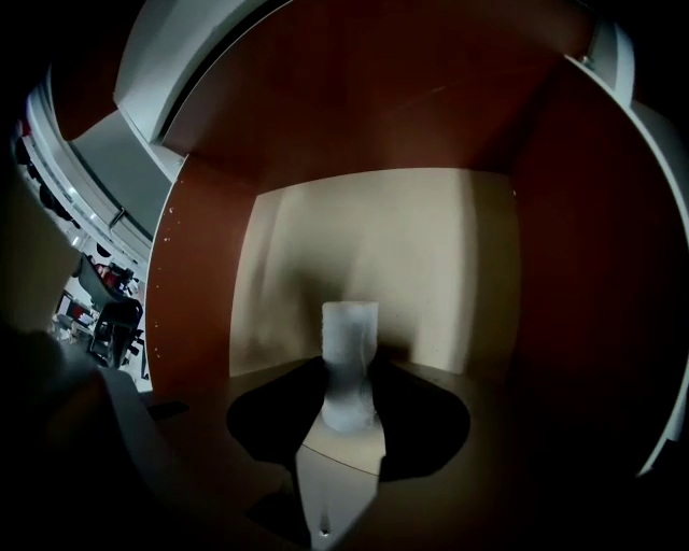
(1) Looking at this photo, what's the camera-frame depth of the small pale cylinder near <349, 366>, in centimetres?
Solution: 10.1 centimetres
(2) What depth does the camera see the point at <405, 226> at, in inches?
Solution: 5.2 inches
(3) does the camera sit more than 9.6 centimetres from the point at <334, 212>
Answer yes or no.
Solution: yes
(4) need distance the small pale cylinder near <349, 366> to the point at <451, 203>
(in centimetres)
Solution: 15.3 centimetres
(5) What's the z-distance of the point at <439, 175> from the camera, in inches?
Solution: 4.7 inches
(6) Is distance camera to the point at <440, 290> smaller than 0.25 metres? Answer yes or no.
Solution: yes
